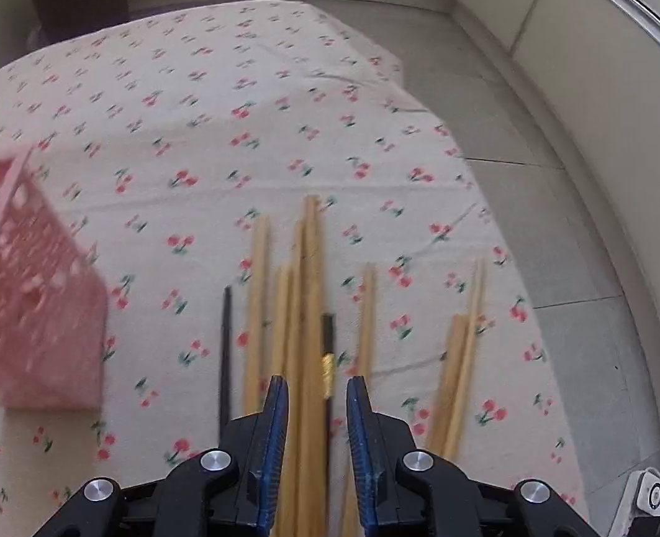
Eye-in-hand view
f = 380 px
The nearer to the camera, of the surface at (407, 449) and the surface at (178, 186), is the surface at (407, 449).
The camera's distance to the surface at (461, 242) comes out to 22.2 cm.
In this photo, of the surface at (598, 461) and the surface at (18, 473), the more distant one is the surface at (598, 461).
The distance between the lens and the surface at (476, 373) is 18.3 cm.
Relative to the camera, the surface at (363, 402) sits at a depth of 10.2 cm.
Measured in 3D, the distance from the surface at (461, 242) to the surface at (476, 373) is 8.0 cm.
